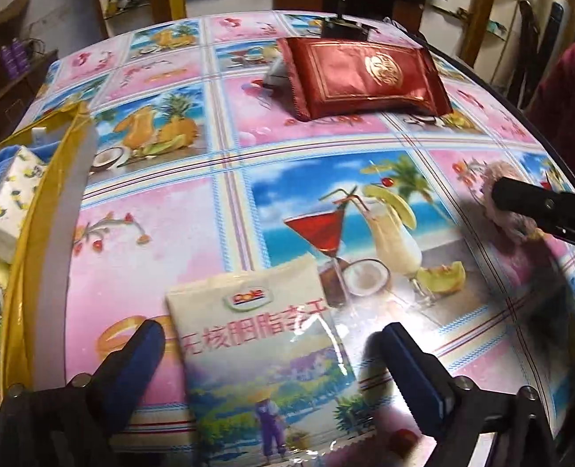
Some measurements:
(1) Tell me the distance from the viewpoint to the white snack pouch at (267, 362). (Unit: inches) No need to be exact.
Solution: Maybe 4 inches.
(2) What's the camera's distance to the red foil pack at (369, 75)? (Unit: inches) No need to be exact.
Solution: 8 inches, roughly.
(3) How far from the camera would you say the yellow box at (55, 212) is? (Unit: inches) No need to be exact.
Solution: The camera is 4 inches from the yellow box at (55, 212).
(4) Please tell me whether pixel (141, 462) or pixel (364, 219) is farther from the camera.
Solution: The farther one is pixel (364, 219).
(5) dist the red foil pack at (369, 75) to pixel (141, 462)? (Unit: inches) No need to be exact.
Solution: Best guess: 12 inches.
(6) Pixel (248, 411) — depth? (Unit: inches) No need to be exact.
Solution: That's 4 inches.
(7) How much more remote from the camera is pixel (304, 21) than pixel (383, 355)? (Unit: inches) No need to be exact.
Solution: Close to 12 inches.
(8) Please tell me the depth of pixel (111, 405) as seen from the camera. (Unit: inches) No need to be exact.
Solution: 2 inches or so.
